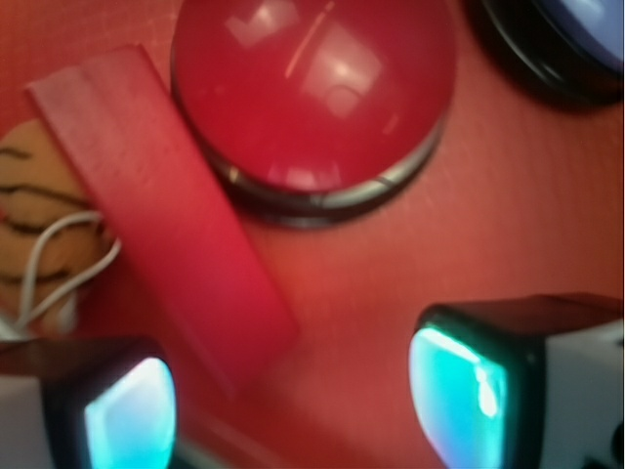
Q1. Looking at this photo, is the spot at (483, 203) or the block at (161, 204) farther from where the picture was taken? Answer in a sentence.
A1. I'd go with the spot at (483, 203).

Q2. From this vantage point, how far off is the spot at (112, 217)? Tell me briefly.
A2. Estimated at 3.0in.

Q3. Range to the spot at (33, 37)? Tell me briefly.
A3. Somewhere near 4.2in.

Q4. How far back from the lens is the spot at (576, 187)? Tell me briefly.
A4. About 4.4in.

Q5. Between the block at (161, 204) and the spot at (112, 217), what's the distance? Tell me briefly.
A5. 0.5in

